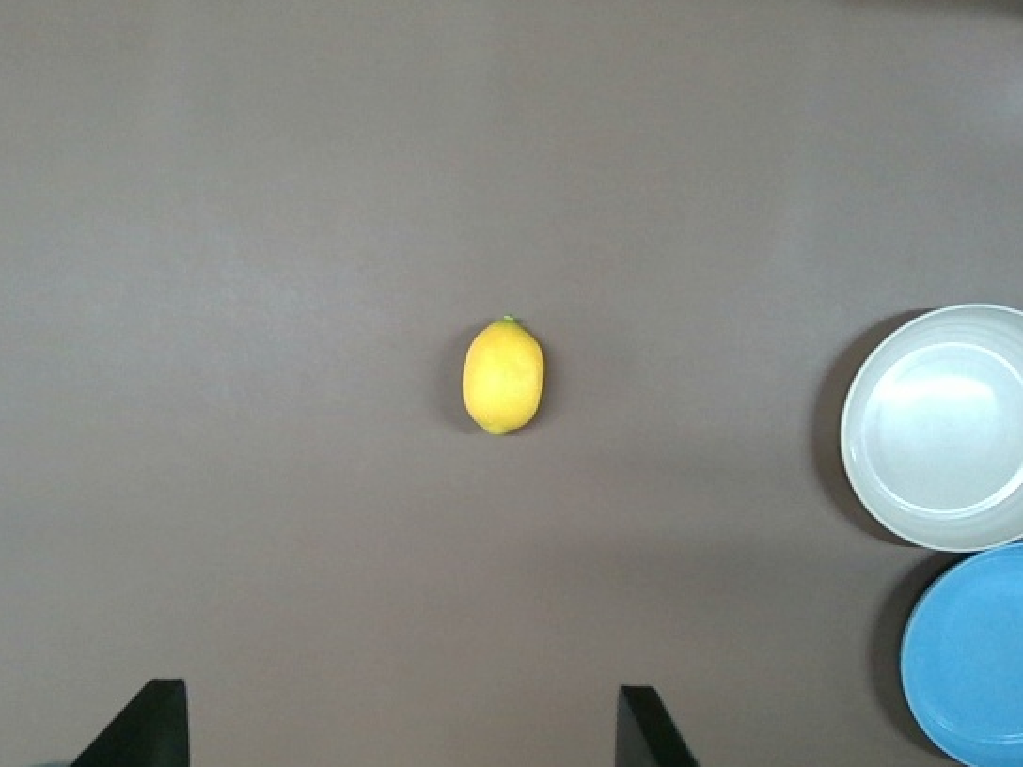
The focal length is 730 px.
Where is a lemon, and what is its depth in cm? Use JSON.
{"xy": [504, 361], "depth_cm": 55.2}
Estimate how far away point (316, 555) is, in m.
0.630
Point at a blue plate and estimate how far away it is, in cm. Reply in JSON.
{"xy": [973, 664], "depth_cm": 61.2}
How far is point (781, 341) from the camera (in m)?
0.599
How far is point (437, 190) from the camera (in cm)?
59.8
